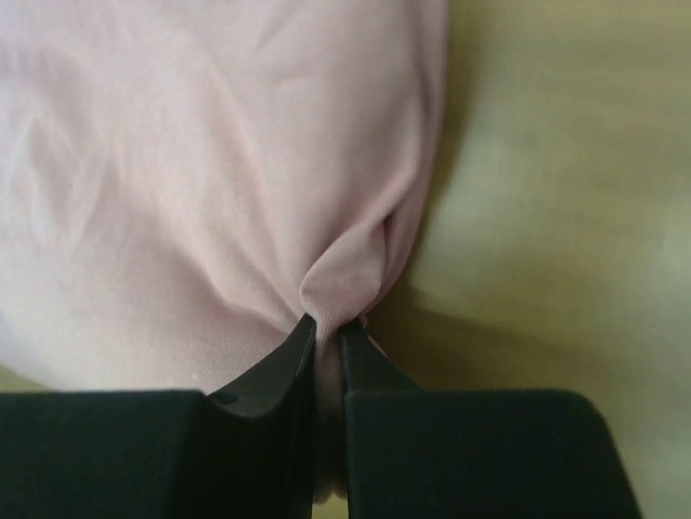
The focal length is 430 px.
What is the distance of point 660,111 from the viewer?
10.2 centimetres

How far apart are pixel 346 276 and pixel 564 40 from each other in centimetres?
8.6

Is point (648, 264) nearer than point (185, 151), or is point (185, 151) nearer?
point (648, 264)

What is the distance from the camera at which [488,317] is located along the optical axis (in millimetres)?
129

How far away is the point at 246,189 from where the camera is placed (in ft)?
0.50

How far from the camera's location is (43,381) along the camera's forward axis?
0.842 ft

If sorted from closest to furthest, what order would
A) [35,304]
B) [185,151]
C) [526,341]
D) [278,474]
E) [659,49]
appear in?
[278,474] < [659,49] < [526,341] < [185,151] < [35,304]

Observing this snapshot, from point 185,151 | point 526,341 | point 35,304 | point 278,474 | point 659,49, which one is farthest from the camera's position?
point 35,304

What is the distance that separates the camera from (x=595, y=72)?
0.11 meters

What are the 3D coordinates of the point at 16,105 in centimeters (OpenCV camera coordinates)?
(-18.0, -8.5, 22.7)

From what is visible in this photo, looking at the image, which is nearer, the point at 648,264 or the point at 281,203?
the point at 648,264

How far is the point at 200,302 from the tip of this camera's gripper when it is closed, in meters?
0.06

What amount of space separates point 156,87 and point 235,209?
0.07m

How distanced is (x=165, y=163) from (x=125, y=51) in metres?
0.06

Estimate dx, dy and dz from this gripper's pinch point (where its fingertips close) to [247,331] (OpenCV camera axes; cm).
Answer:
(-3.1, 0.6, 0.6)

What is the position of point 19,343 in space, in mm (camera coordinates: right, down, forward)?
(-195, 48, 249)

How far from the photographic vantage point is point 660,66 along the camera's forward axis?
10.0cm

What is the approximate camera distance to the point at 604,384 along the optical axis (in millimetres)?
116

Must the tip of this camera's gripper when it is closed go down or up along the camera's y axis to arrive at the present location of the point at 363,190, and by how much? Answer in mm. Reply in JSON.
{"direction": "up", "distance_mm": 41}

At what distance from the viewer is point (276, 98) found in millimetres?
144

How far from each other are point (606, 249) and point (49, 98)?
257mm

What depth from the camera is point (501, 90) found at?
4.65 inches

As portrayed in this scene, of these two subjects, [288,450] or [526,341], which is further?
[526,341]

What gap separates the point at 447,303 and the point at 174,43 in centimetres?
14.6

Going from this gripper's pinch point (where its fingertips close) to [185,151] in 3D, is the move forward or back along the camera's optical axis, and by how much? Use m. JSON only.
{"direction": "forward", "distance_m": 0.021}

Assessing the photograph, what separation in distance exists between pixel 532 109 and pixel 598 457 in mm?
107

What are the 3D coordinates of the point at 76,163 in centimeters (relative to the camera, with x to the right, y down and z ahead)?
(-13.5, -4.8, 20.7)
